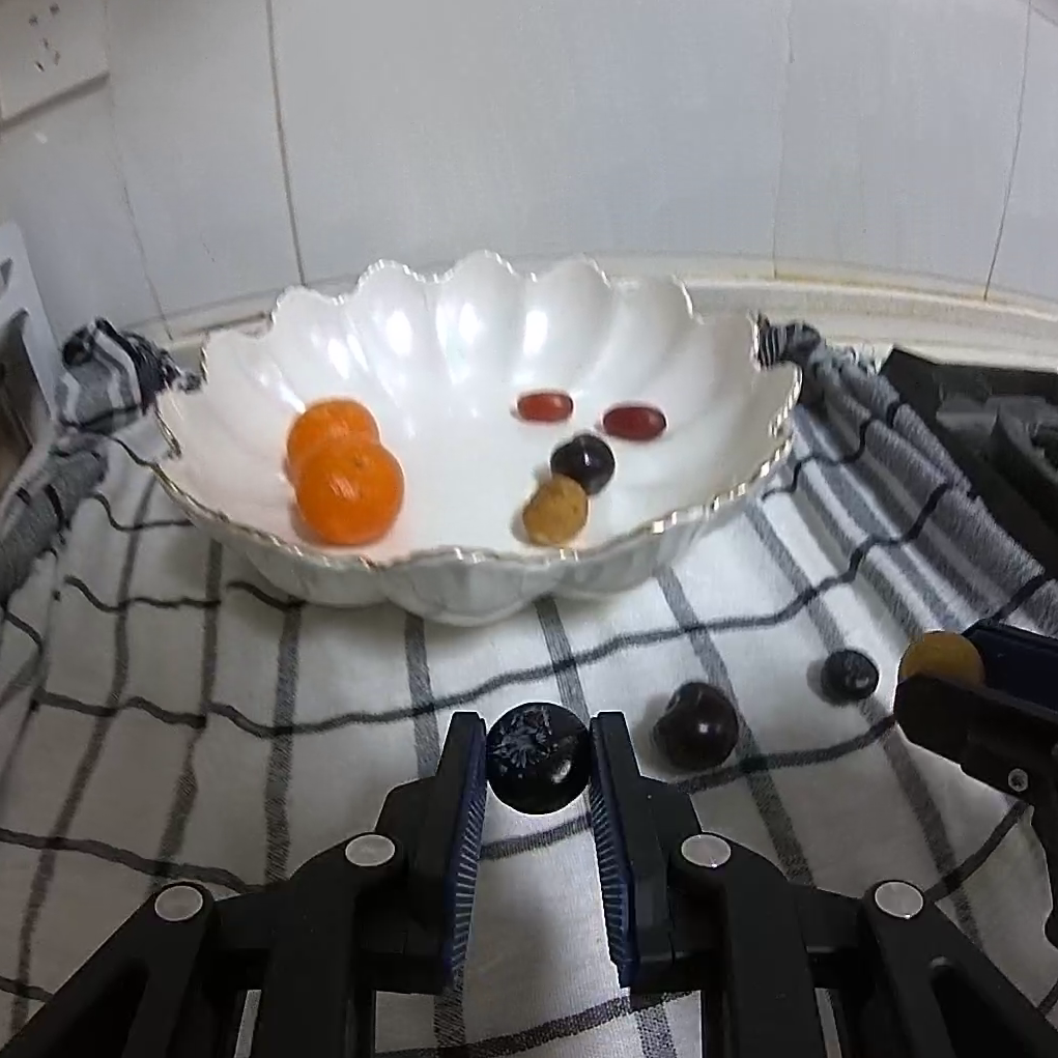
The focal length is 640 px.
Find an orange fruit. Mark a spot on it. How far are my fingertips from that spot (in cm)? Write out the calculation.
Where the fingertips would meet: at (534, 733), depth ≈ 13.1 cm
Orange fruit: at (349, 488), depth ≈ 24.5 cm
Ahead = object depth - fingertip depth = 24.5 - 13.1 = 11.4 cm
Right of the fingertips ≈ -7.4 cm
Down from the fingertips ≈ -6.6 cm
Distance = √(ahead² + right² + down²) = √(11.4² + (-7.4)² + (-6.6)²) = 15.1 cm
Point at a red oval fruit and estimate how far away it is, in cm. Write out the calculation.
Pixel: (637, 423)
Edges: (602, 422), (666, 422)
Apparent size = 666 - 602 = 64 px
Actual size ≈ 3.3 cm
Depth = focal length × actual size / apparent size = 640 × 3.3 / 64 = 33.0 cm
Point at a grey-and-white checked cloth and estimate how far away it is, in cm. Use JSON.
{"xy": [119, 717], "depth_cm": 20.6}
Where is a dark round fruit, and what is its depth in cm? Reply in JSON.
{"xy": [540, 764], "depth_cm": 11.6}
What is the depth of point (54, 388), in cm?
32.1
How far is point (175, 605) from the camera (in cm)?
25.0
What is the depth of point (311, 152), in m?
0.32
